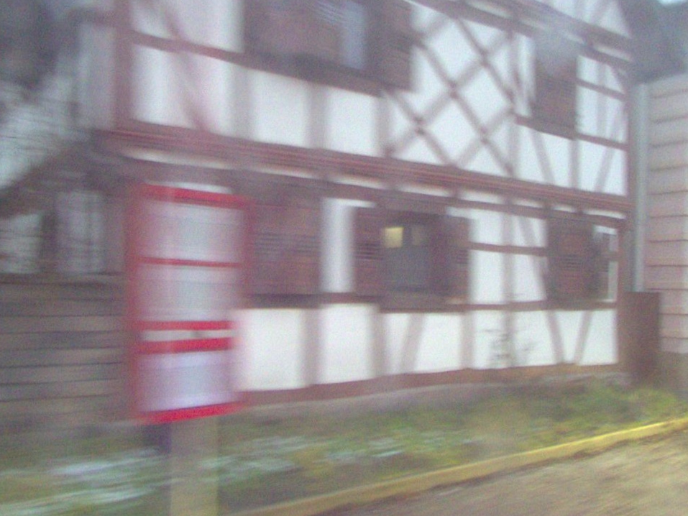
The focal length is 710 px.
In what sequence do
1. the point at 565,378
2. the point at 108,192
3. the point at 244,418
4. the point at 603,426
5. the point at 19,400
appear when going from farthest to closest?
the point at 565,378, the point at 603,426, the point at 244,418, the point at 108,192, the point at 19,400

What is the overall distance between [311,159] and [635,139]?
7.22 metres

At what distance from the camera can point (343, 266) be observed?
762 centimetres

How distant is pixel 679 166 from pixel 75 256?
9682 mm

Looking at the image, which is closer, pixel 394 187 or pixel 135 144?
pixel 135 144

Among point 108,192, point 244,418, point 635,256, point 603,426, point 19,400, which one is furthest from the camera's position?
point 635,256

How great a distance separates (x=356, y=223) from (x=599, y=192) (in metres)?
4.45

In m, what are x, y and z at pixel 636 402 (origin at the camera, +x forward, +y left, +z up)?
(9.18, -3.68, -1.77)

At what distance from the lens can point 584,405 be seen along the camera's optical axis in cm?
841

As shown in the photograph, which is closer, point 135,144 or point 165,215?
point 165,215

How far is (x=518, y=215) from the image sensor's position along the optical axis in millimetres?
9435

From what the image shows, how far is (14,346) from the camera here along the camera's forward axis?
5.56 m

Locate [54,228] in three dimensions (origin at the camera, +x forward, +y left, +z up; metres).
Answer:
(5.79, 2.40, 0.23)

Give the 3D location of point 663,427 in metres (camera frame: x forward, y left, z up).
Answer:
(8.50, -3.73, -1.92)

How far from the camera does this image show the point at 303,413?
695 centimetres

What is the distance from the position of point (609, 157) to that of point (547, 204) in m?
1.45

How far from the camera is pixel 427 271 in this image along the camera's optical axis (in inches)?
327

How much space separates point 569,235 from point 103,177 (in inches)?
248

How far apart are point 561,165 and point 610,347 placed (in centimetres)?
274

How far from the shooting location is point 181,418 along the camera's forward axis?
19.9ft

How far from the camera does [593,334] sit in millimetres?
10330

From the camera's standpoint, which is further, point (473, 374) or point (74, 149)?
point (473, 374)

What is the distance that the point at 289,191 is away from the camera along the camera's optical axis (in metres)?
7.13
